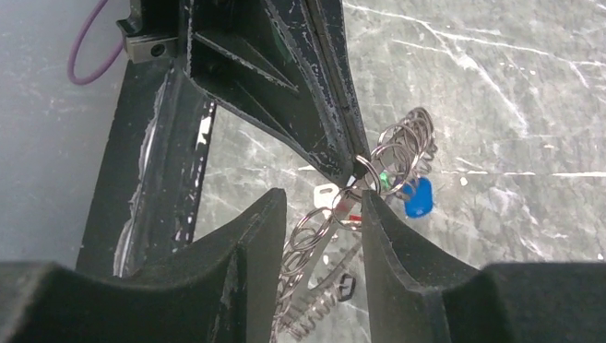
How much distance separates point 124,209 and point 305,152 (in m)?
0.33

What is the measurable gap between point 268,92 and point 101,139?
1.197 ft

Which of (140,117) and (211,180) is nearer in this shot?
(211,180)

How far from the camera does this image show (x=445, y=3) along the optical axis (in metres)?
0.40

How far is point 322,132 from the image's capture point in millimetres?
144

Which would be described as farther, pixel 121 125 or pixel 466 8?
pixel 121 125

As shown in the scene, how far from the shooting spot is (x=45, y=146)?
0.48m

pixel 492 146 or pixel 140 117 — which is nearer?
pixel 492 146

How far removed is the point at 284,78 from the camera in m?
0.15

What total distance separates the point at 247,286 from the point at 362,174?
0.247 ft

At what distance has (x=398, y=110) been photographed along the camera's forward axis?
0.38m

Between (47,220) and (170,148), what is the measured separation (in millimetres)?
151

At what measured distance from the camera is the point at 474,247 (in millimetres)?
334

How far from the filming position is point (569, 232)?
0.32m

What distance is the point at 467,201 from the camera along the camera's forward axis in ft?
1.13

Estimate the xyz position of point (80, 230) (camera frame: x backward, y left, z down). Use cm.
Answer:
(-43.4, 22.8, 6.0)

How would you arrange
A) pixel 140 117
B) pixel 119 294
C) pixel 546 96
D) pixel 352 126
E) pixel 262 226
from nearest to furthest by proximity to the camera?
pixel 119 294, pixel 262 226, pixel 352 126, pixel 546 96, pixel 140 117

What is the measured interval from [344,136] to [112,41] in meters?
0.46

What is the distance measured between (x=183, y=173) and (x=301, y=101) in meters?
0.30

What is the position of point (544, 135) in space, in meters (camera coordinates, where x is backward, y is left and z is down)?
(-0.342, -0.219, -0.033)

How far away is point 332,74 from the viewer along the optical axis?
140 millimetres

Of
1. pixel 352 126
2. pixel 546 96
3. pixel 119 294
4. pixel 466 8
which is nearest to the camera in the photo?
pixel 119 294

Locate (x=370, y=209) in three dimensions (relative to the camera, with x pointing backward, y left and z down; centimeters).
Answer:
(-11.8, -2.0, 1.1)
